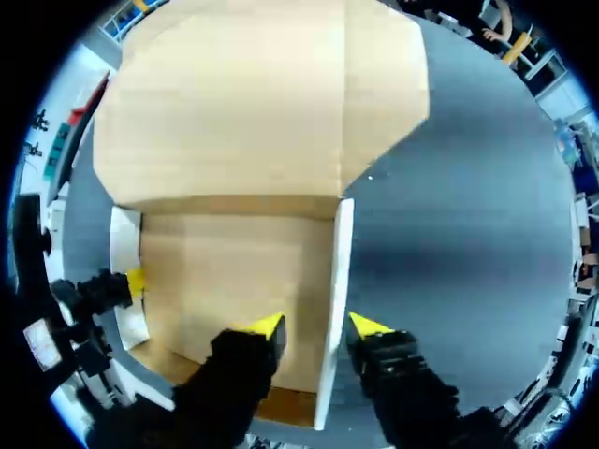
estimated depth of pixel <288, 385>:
0.128 metres.
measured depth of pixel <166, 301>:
0.139 metres.
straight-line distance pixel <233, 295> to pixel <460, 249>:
0.182 metres.
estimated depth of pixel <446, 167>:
0.130 metres.
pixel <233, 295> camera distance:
0.134 metres.
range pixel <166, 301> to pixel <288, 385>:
0.134 metres.
